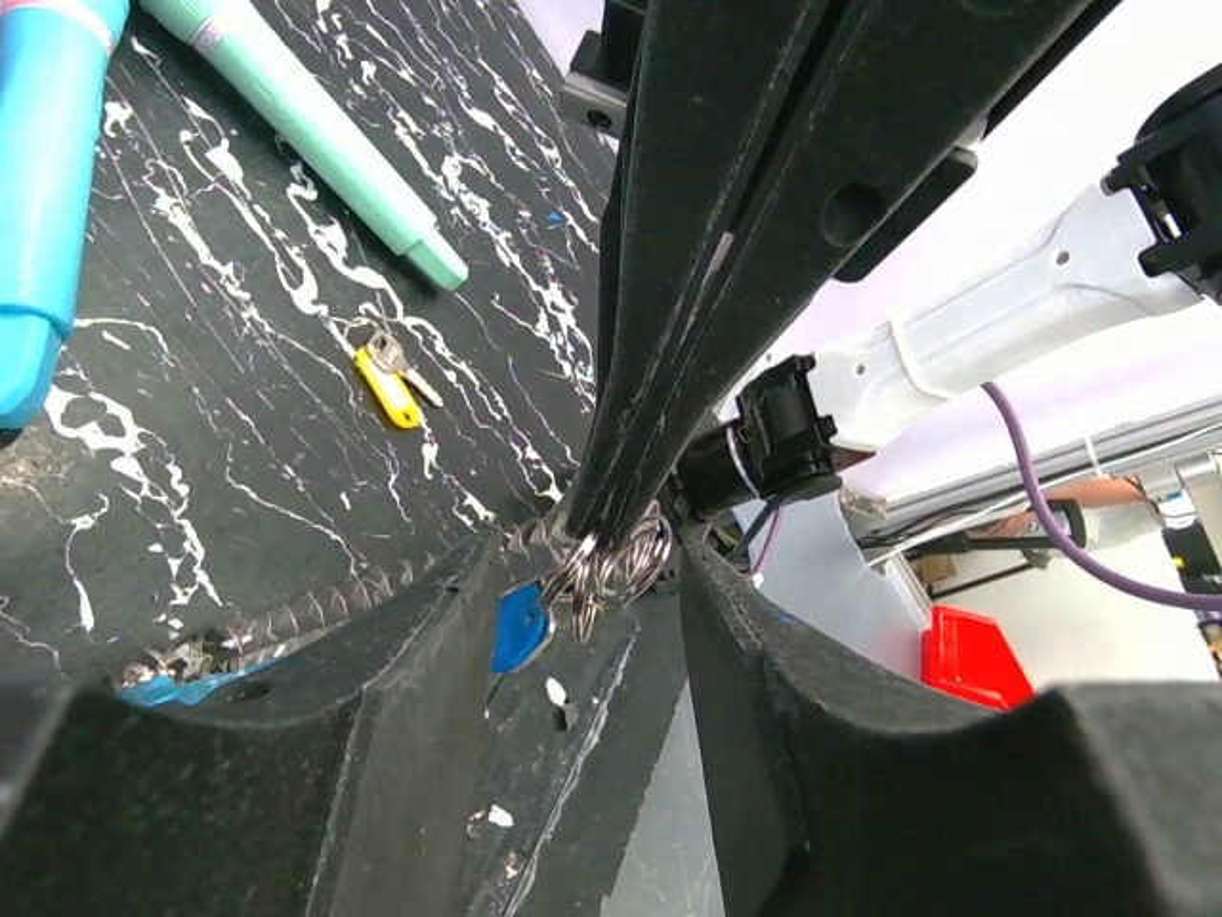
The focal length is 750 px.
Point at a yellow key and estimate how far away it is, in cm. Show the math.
Location: (392, 392)
Opposite edges: (362, 346), (413, 427)
Size in the image = √((413 − 362)² + (427 − 346)²) = 96 px
Physical size ≈ 4.9 cm
Distance = focal length × physical size ÷ size in the image = 750 × 4.9 ÷ 96 = 38.3 cm
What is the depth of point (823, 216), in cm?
10.9
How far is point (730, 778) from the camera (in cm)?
9.6
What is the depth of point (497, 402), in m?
0.46
